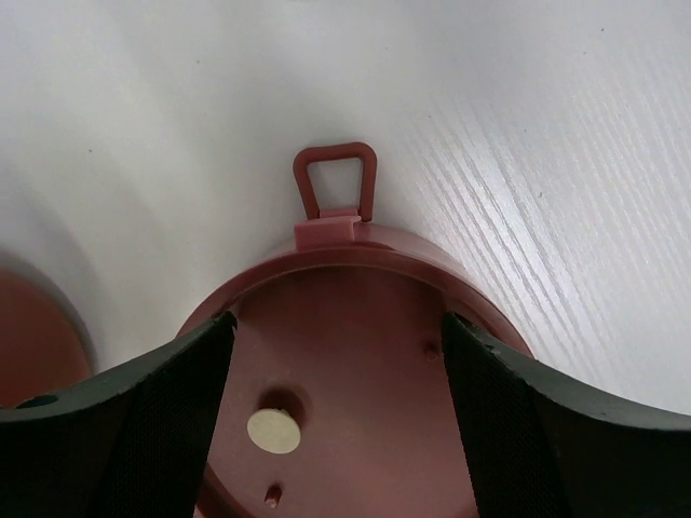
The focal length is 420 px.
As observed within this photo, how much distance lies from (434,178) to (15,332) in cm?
20.2

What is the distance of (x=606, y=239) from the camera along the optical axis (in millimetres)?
194

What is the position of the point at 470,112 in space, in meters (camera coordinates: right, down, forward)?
(0.056, -0.067, 0.189)

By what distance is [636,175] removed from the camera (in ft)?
0.615

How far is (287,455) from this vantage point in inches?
6.35

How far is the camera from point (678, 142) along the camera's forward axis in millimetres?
184

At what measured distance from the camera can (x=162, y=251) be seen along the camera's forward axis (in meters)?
0.214

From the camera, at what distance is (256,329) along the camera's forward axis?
15.2 cm

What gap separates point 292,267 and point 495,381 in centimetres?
7.2

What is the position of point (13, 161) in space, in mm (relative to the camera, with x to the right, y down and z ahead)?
(-167, -51, 211)

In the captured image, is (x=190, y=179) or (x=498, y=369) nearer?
(x=498, y=369)

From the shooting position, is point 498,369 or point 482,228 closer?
point 498,369

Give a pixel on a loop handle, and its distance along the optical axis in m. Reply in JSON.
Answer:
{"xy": [336, 178], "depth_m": 0.199}

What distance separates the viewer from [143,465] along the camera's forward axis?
0.083m

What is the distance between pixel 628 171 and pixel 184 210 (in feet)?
0.684

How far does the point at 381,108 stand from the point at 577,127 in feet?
0.286

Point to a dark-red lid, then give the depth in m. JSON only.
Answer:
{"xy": [346, 399], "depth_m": 0.155}

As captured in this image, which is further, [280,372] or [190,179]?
[190,179]

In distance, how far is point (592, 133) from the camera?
186 mm
